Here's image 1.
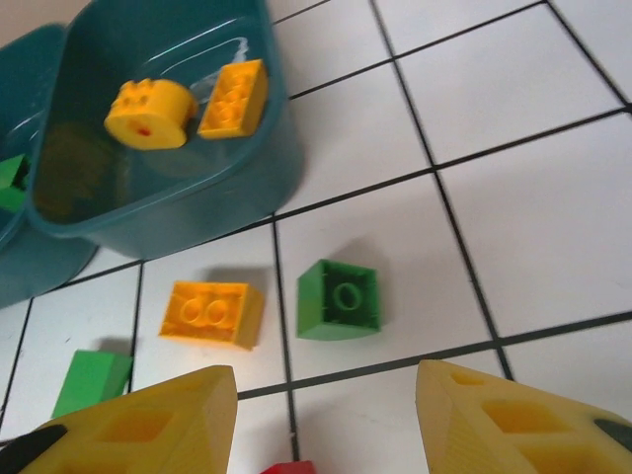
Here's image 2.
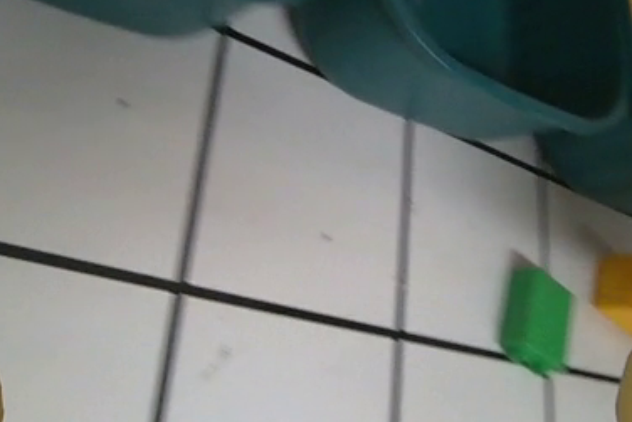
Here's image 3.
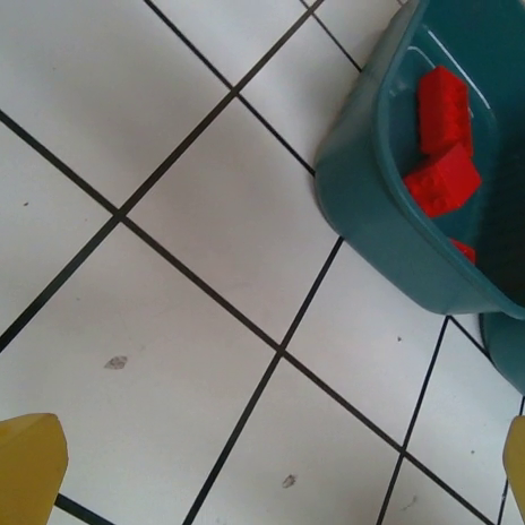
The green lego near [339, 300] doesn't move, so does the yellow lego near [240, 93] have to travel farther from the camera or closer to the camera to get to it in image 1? closer
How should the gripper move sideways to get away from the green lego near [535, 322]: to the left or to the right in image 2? left
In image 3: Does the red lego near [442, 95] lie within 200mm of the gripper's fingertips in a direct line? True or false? False.
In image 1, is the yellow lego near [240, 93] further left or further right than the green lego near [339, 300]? left
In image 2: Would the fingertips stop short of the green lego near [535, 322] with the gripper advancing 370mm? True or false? False.
